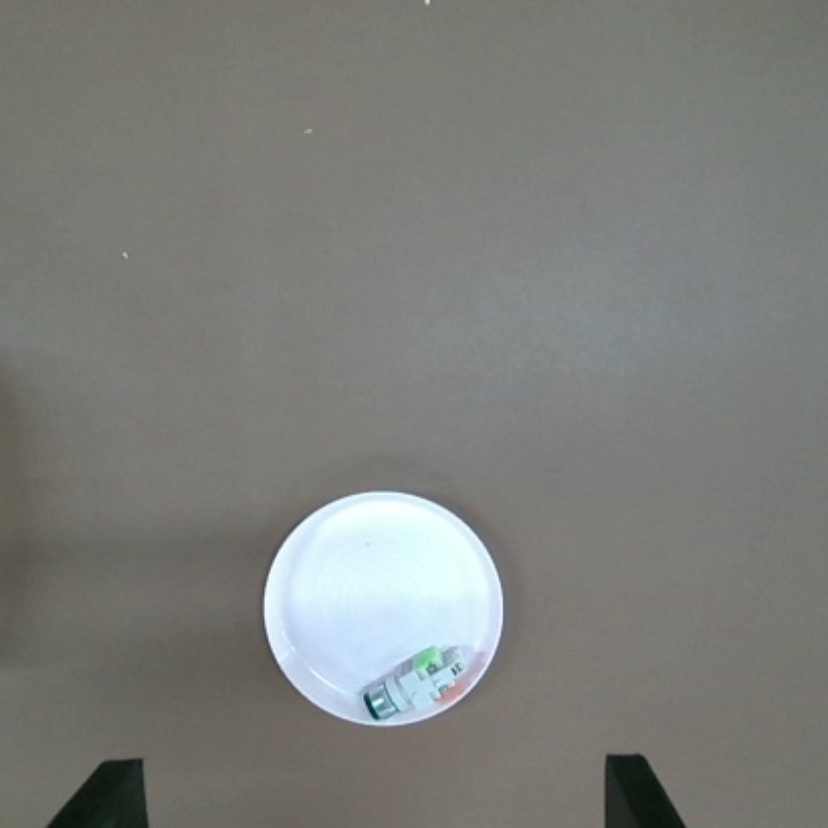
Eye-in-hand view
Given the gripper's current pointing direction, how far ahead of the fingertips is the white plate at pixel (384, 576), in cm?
44.4 cm
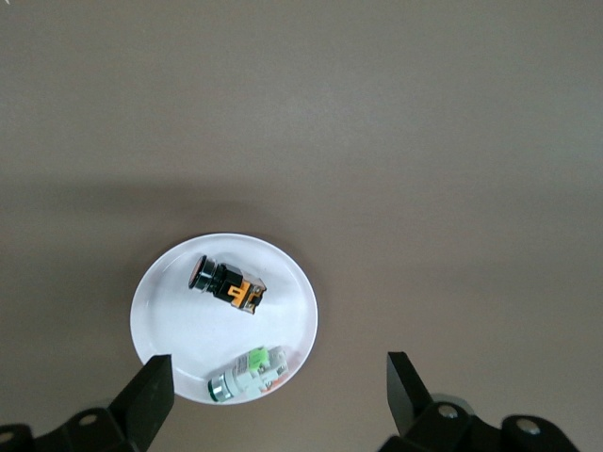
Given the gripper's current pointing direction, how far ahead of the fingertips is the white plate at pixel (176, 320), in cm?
20.4 cm
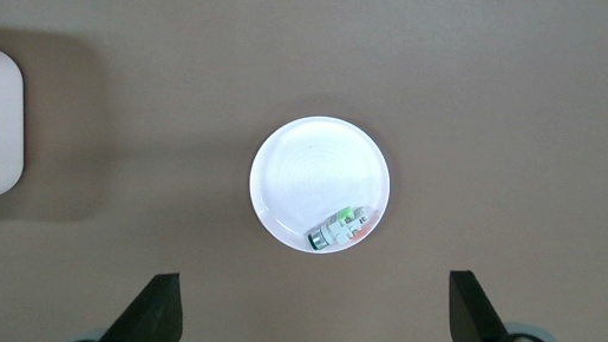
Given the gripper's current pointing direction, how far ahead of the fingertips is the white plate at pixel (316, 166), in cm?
44.3 cm
